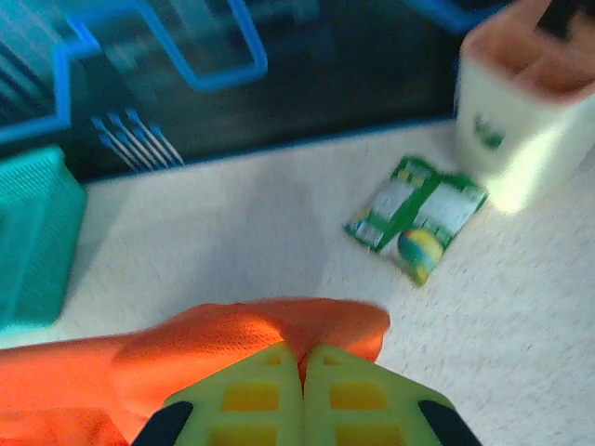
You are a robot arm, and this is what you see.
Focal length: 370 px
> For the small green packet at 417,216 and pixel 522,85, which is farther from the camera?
small green packet at 417,216
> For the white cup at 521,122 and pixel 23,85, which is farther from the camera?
pixel 23,85
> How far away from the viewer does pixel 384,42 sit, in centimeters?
48.1
